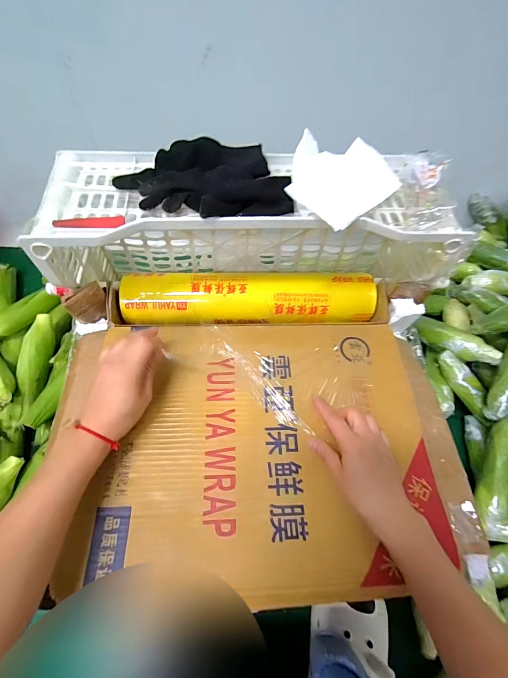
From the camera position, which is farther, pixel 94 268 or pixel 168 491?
pixel 94 268

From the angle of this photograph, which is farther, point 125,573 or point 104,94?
point 104,94

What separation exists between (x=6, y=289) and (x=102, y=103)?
0.498 meters

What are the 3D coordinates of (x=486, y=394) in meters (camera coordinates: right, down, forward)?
(0.480, 0.115, 0.648)

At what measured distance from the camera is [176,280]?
1.670 feet

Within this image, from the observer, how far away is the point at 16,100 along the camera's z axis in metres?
1.613

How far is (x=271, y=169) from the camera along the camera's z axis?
446mm

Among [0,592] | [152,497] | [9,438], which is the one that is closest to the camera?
[0,592]

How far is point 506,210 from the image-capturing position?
0.830 m

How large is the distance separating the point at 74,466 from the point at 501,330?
790 millimetres

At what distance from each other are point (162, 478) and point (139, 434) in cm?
6.0

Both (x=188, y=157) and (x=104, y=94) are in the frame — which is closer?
(x=188, y=157)

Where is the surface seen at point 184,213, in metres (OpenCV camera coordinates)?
(-0.086, -0.154, 0.386)

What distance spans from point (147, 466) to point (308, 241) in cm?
42.3

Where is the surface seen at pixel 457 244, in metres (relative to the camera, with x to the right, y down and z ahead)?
(0.250, -0.116, 0.386)

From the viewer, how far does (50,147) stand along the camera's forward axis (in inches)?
66.90

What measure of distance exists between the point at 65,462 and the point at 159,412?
11.9cm

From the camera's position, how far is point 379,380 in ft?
1.431

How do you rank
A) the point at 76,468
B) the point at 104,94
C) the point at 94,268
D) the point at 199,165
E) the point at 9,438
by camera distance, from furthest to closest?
the point at 104,94
the point at 9,438
the point at 94,268
the point at 199,165
the point at 76,468

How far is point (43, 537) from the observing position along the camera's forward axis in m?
0.263

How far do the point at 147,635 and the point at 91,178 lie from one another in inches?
19.71

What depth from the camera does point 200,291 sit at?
50.3 cm

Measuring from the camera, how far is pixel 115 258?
55.4 cm
